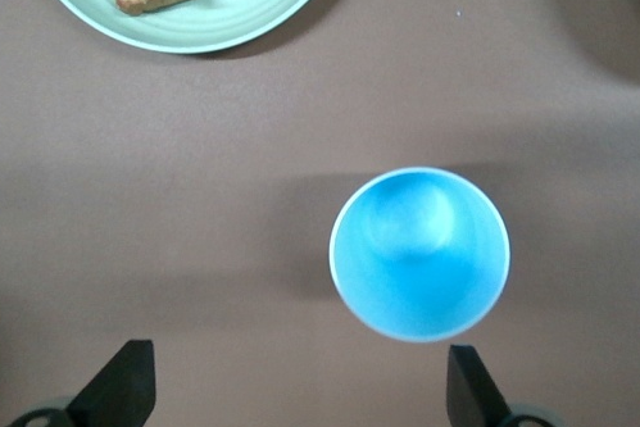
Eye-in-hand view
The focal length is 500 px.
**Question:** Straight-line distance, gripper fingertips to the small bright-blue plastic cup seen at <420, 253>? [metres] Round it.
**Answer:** 0.15 m

